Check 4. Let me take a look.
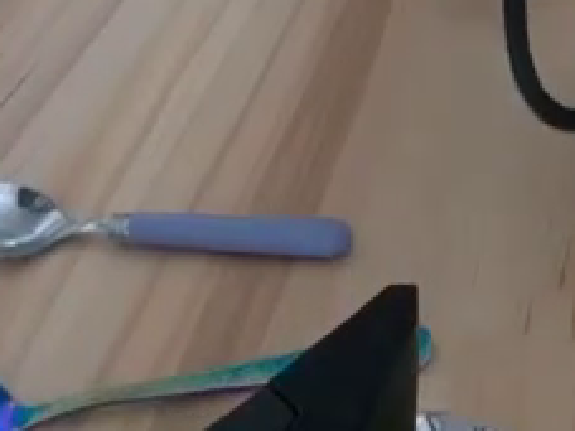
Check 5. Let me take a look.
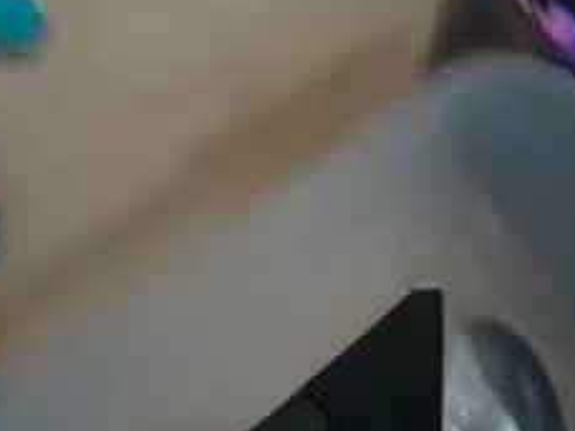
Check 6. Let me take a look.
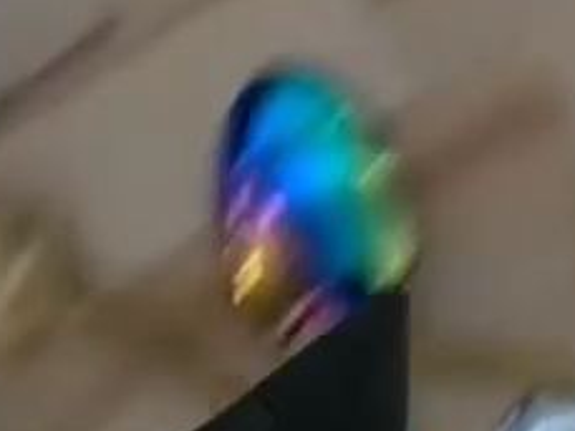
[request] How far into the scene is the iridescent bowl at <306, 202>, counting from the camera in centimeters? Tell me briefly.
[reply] Somewhere near 17.4 cm.
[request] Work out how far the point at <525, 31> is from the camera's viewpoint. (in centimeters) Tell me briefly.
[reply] Roughly 17.3 cm from the viewpoint.
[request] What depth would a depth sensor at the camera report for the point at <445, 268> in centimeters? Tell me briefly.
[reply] Estimated at 18.2 cm.
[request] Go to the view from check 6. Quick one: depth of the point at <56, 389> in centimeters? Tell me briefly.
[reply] That's 20.9 cm.
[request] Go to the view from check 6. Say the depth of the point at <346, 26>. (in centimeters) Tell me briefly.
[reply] Roughly 18.4 cm.
